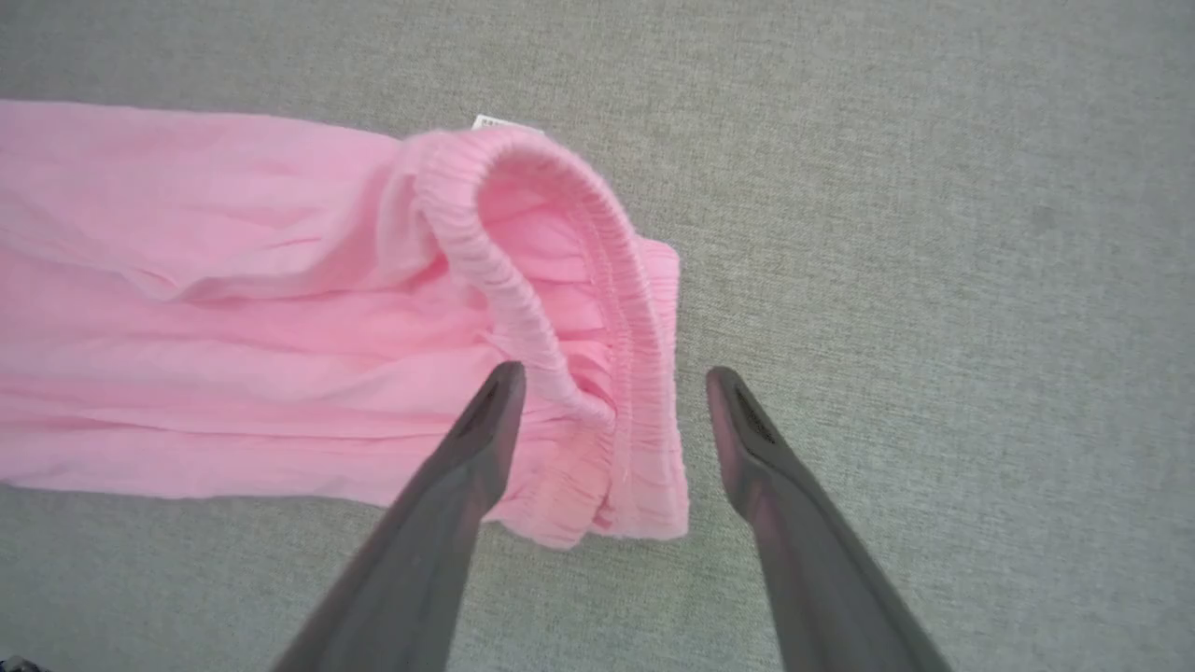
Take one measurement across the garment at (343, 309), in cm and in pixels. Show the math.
Physical size ≈ 12.1 cm
Opposite edges: (333, 497), (353, 130)
Size in the image = √((353 - 333)² + (497 - 130)²) = 368 px
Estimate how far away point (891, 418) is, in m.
0.140
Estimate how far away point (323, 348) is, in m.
0.140
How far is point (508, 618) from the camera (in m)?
0.144
